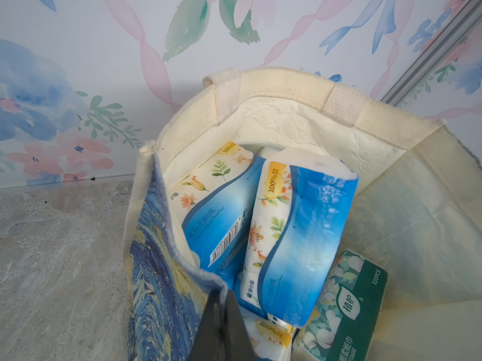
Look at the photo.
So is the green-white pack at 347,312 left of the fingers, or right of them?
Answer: The green-white pack at 347,312 is positioned to the gripper's right.
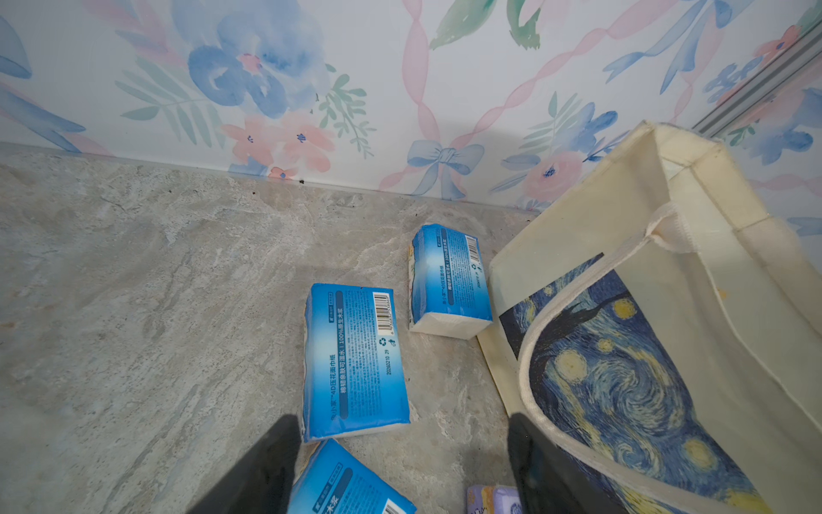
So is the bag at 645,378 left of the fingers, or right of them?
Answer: The bag at 645,378 is positioned to the gripper's right.
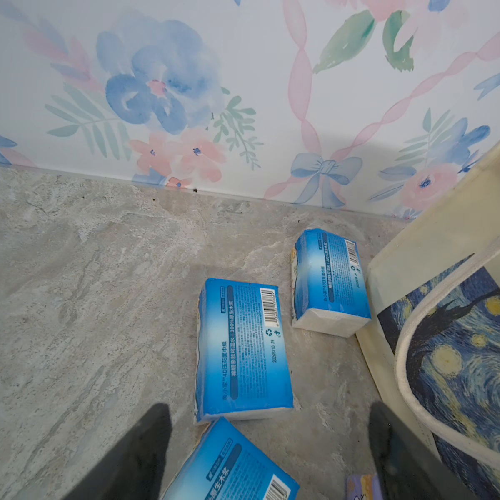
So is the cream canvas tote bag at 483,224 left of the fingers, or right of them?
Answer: The cream canvas tote bag at 483,224 is positioned to the gripper's right.
